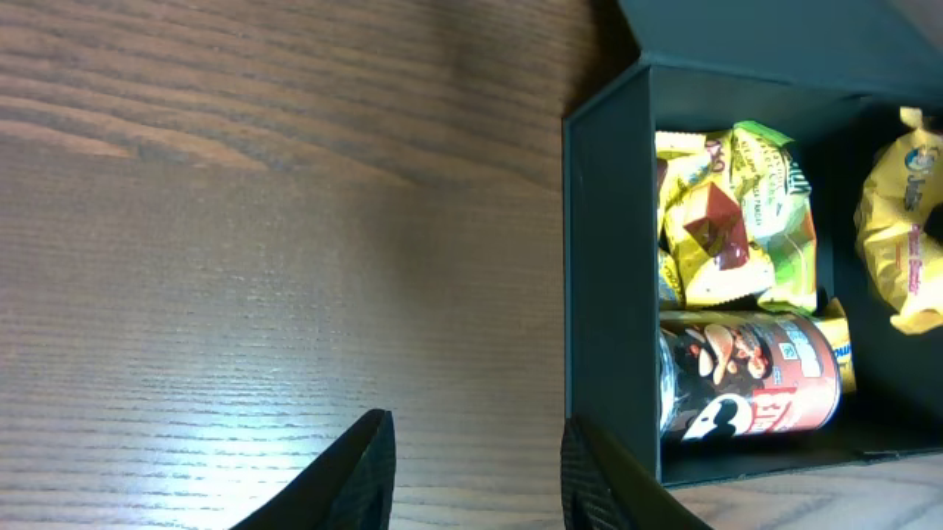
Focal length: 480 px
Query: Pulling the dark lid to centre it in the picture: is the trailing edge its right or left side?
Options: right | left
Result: right
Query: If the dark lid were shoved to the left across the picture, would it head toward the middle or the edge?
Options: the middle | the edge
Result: the middle
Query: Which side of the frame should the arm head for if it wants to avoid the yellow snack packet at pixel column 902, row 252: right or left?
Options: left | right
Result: left
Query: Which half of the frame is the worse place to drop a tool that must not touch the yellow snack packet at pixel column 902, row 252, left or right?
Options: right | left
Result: right
